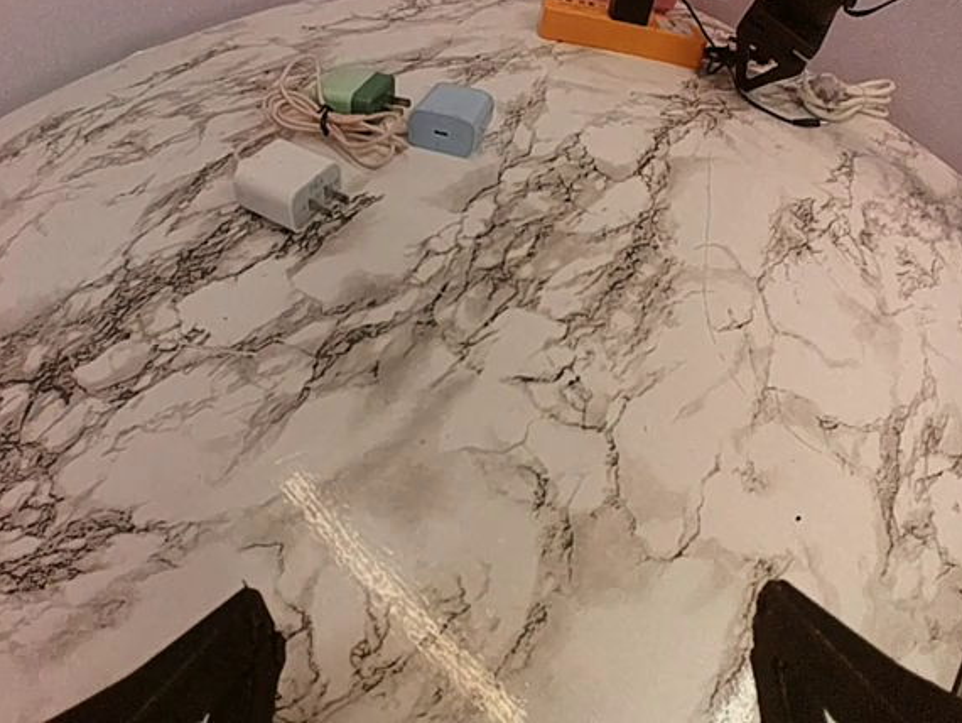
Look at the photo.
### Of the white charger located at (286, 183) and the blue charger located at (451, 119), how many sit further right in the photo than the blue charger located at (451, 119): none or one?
none

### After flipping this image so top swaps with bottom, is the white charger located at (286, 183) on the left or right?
left

